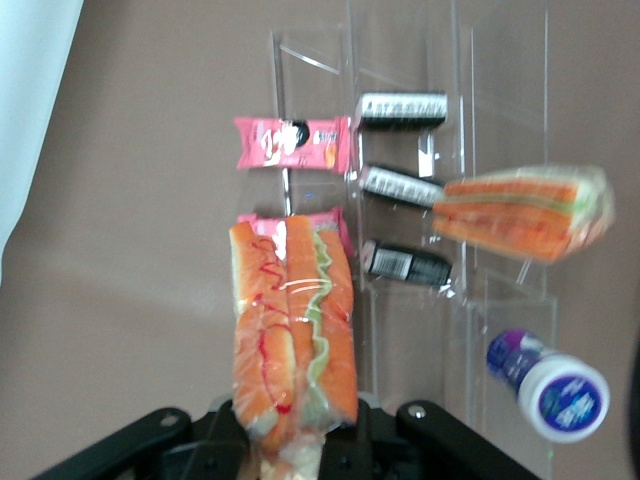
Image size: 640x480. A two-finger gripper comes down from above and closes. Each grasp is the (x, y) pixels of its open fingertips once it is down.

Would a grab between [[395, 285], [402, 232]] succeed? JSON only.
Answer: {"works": true}

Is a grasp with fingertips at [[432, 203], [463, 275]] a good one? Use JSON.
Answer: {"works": false, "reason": "slips"}

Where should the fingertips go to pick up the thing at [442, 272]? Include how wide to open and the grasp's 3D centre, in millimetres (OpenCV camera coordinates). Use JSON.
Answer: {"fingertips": [[396, 286], [407, 232]], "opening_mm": 54, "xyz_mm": [75, 19, 373]}

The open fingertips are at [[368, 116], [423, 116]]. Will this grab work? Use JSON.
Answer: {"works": false, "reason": "too_narrow"}

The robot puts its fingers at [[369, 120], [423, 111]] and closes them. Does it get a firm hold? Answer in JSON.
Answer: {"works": false, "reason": "too_narrow"}

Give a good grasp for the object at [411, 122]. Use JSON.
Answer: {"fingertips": [[395, 144], [396, 87]]}

